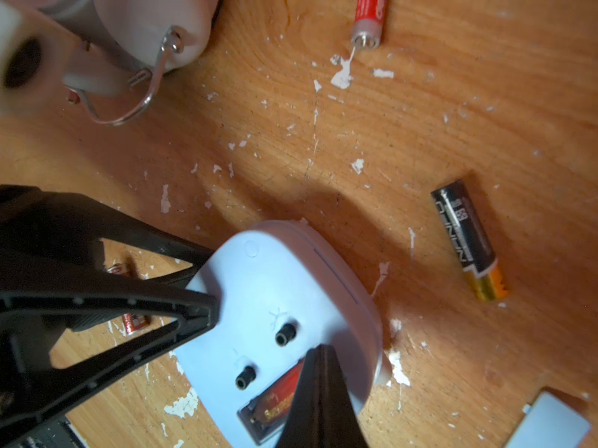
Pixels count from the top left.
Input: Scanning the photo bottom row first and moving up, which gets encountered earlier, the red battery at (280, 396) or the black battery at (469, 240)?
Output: the red battery
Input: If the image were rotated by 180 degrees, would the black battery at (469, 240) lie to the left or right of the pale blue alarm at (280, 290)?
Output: left
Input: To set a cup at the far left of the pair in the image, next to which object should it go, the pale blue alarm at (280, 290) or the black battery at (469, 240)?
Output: the pale blue alarm
